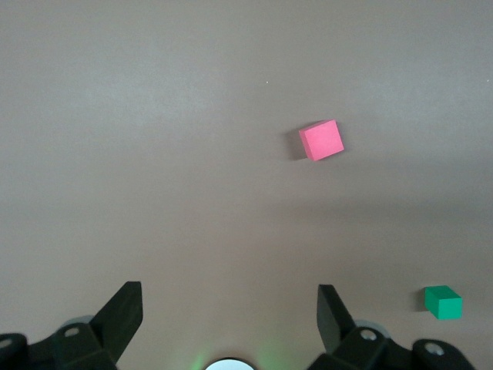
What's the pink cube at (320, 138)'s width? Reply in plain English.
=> About 6.8 cm.
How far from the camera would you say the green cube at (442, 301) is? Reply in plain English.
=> Approximately 63.1 cm.
